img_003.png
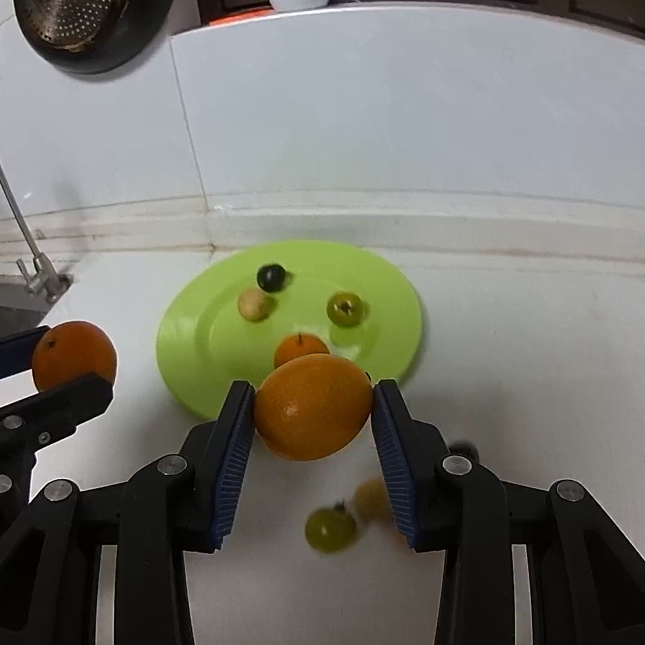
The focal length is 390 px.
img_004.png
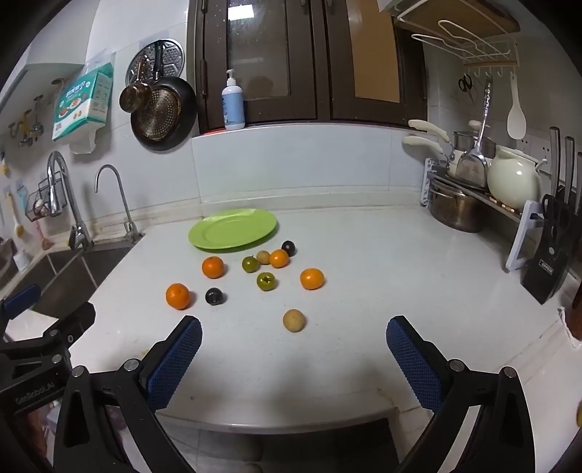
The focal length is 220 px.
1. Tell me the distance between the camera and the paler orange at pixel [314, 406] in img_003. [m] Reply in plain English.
Seen from the camera, the paler orange at pixel [314, 406] in img_003 lies at a depth of 0.105 meters.
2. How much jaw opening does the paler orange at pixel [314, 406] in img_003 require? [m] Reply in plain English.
A gripper closing on the paler orange at pixel [314, 406] in img_003 needs an opening of about 0.036 meters.
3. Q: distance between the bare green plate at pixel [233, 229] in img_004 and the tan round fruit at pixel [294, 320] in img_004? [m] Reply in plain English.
The distance of the bare green plate at pixel [233, 229] in img_004 from the tan round fruit at pixel [294, 320] in img_004 is about 0.343 meters.
